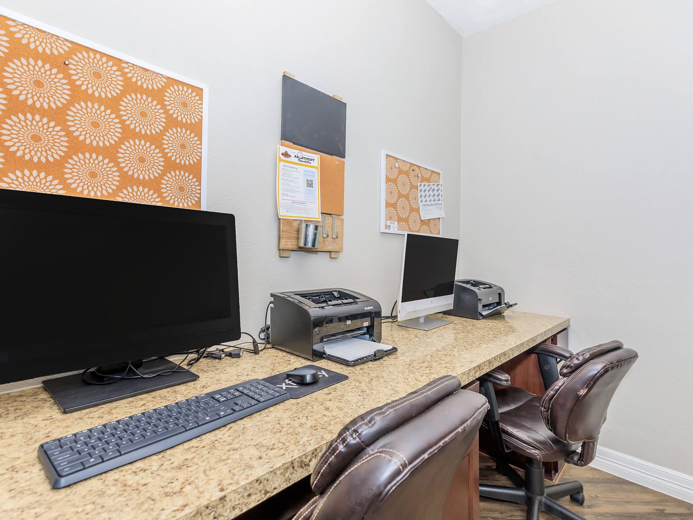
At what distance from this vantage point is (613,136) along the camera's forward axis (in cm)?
223

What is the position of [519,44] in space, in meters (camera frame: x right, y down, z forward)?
(1.23, -1.53, 2.61)

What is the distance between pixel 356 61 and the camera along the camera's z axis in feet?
6.54

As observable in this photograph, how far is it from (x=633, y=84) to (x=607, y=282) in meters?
1.16

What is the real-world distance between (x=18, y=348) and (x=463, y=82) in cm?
313

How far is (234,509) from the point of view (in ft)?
1.89

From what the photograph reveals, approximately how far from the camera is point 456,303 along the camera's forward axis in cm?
226

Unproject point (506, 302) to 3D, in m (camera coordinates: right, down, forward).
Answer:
(1.09, 0.29, 2.53)

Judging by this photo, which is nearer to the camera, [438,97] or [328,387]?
[328,387]

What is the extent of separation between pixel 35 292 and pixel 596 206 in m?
2.71

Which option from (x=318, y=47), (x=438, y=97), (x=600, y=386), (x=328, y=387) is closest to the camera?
(x=328, y=387)

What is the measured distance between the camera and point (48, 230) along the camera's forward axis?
0.86 meters

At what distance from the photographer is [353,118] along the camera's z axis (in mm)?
1973

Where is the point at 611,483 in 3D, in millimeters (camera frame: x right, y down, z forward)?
(1464, 1235, 2057)

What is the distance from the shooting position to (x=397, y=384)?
1.08 meters

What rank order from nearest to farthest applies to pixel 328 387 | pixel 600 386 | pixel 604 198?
pixel 328 387 < pixel 600 386 < pixel 604 198

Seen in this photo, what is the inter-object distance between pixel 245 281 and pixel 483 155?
2.14 metres

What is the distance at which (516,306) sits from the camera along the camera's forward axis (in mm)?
2618

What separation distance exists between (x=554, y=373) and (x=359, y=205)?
4.30 feet

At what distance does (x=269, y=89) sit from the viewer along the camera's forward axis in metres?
1.56

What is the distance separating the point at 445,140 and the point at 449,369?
201cm

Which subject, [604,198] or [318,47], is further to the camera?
[604,198]
